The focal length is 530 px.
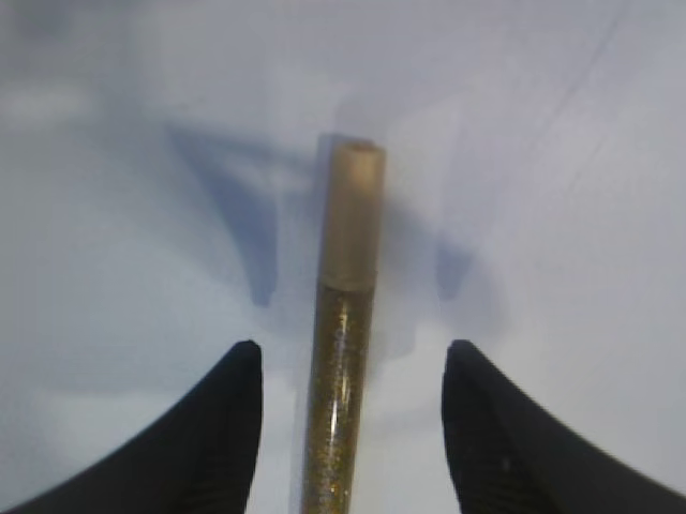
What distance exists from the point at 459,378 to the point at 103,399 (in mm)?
95

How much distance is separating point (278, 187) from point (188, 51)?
0.034 m

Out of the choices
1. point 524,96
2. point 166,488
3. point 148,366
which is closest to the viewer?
point 166,488

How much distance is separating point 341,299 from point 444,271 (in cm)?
2.8

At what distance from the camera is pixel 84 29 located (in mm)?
108

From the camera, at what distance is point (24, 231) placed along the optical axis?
0.123 metres

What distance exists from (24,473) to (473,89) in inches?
6.18

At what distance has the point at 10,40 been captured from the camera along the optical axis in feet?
0.353

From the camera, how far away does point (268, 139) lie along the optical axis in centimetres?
11.7

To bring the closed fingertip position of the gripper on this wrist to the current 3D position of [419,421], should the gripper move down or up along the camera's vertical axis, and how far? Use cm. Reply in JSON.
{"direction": "down", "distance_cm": 1.9}

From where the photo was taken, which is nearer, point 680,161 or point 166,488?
point 166,488

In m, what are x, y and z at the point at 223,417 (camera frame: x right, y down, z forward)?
(-0.019, 0.029, 0.086)

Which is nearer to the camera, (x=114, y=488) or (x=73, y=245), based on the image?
(x=114, y=488)

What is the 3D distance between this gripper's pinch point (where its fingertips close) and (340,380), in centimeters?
0.8

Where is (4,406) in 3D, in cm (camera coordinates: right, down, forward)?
(-8.9, 4.4, 14.0)

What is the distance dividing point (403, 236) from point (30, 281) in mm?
90

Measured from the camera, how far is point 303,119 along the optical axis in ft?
0.380

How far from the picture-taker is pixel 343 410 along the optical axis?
0.132 meters

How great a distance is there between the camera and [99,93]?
11.2cm

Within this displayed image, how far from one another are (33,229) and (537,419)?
0.113 meters

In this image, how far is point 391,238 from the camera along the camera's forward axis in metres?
0.127

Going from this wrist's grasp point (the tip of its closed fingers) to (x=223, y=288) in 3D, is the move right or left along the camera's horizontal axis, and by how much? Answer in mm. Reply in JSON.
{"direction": "left", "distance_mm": 32}

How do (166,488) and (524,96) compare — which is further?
(524,96)

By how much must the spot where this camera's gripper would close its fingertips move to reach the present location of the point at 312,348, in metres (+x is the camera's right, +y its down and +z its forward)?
(-0.010, -0.004, 0.013)

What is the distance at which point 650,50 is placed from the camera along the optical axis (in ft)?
0.373

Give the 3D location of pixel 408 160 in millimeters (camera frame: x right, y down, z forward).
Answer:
(15, -18, 120)

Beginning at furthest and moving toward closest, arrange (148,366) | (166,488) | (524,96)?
1. (148,366)
2. (524,96)
3. (166,488)
